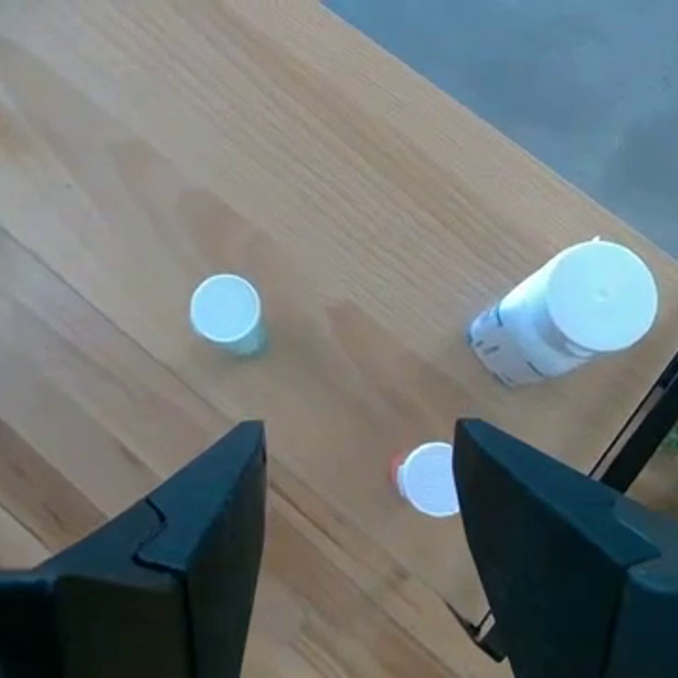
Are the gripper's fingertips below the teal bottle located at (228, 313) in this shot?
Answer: yep
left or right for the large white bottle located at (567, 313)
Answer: right
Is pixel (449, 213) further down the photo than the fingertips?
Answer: nope
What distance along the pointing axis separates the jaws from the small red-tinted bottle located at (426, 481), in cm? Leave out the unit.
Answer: 9.3
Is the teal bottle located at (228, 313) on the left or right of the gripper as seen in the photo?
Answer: left
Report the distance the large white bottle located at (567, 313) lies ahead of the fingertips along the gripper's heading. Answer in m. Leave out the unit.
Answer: 0.102
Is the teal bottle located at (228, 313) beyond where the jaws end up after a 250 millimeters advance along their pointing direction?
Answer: nope
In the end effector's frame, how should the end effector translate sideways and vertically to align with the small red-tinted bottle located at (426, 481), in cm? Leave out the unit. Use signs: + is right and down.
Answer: [3.0, 6.9]
